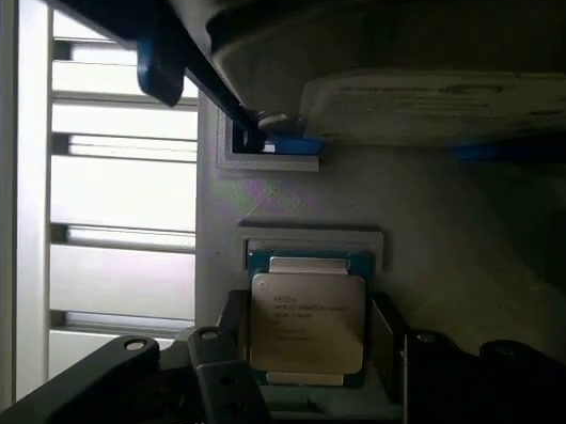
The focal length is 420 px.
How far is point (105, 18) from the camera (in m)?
0.039
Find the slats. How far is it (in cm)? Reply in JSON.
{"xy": [124, 191], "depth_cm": 18.3}
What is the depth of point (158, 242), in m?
0.185
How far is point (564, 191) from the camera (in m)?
0.167
